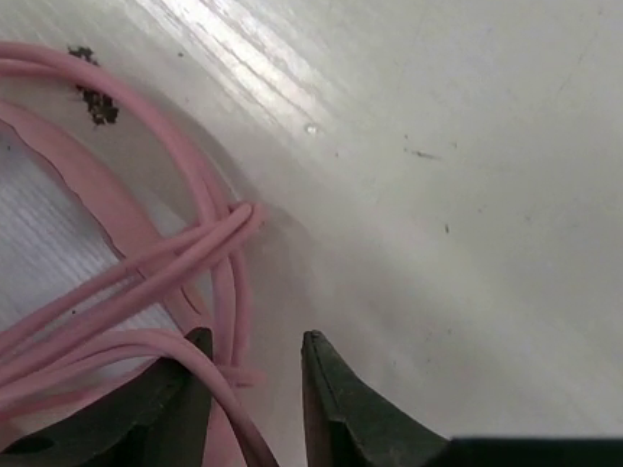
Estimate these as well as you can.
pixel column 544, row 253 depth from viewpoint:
186 mm
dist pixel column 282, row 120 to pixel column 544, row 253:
95 mm
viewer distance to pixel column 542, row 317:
189 mm
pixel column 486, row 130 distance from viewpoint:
182 mm
